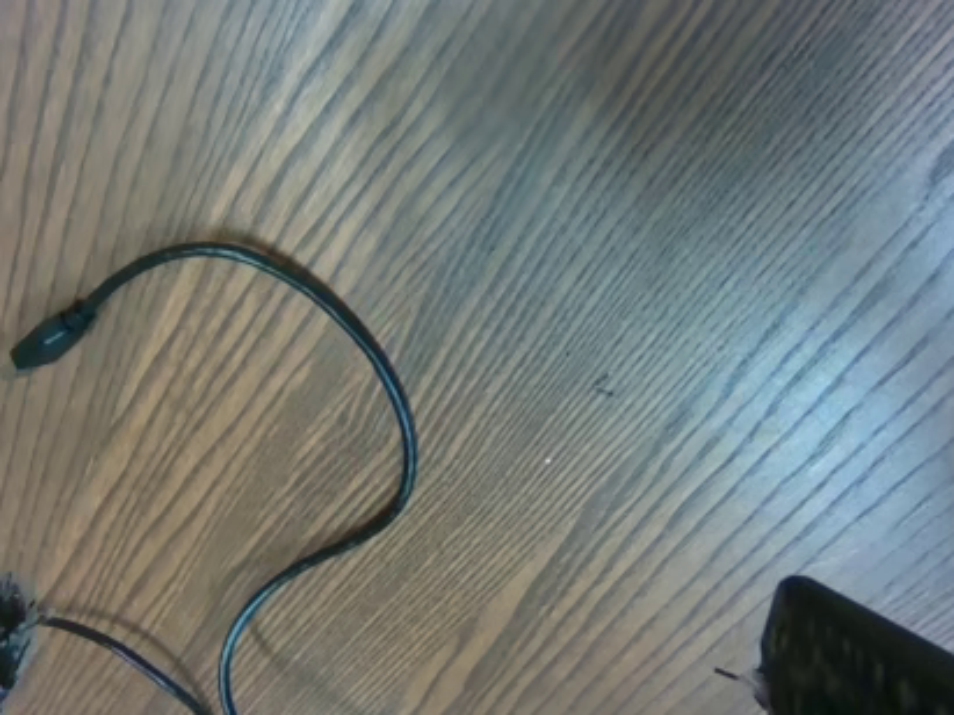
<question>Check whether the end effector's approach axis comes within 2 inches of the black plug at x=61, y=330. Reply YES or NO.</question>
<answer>NO</answer>
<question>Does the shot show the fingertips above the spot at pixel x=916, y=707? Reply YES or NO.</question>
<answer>YES</answer>
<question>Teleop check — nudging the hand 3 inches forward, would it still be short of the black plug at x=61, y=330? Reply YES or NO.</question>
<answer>YES</answer>
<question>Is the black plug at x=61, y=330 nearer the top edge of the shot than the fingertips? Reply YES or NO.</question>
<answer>YES</answer>
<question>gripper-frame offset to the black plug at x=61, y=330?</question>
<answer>left by 5.0 inches, then down by 1.6 inches, then forward by 7.1 inches</answer>
